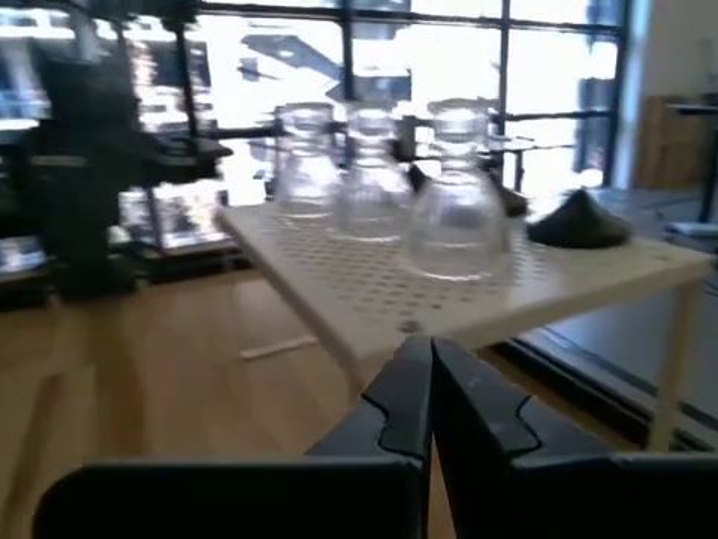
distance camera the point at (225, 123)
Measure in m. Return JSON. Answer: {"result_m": 3.479}
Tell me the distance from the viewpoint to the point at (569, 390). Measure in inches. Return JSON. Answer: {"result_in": 16.5}
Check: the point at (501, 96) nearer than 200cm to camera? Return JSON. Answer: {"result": false}
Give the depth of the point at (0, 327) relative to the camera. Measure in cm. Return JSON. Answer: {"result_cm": 61.8}
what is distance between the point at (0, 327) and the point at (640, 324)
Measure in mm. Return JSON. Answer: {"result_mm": 2361}
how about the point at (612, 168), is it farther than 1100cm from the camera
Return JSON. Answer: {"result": false}
